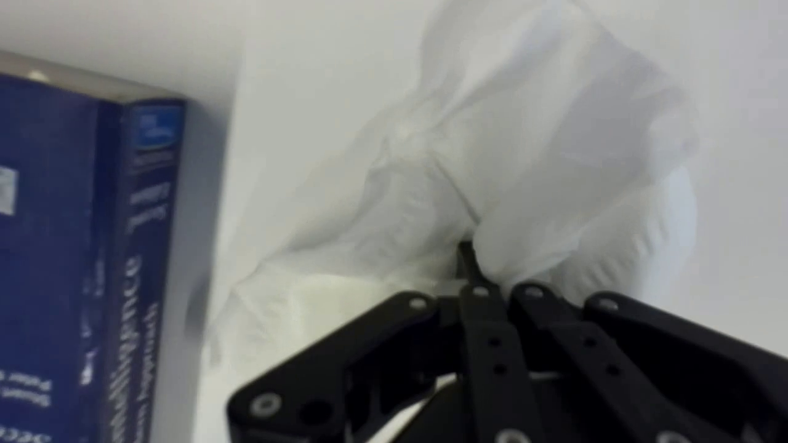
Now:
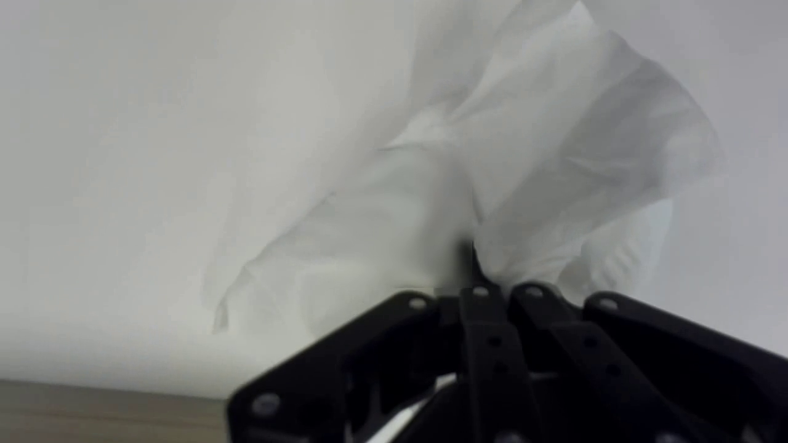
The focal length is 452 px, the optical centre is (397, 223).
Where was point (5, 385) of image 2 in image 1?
out of view
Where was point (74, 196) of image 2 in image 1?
out of view
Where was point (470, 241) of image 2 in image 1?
moved
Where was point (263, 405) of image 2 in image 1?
on the gripper
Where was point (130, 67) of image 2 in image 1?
out of view
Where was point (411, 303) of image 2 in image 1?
on the gripper
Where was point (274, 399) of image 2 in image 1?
on the gripper
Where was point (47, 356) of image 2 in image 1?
out of view
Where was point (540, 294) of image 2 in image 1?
on the gripper
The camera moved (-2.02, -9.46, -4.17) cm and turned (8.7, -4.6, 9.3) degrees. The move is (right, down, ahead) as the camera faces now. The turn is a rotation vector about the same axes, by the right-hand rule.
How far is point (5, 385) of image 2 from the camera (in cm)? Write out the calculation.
Match in image 1: out of view, so can't triangulate
Estimated depth ≈ 21.9 cm
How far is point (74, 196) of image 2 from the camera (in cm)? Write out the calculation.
Match in image 1: out of view, so can't triangulate
Estimated depth ≈ 20.7 cm
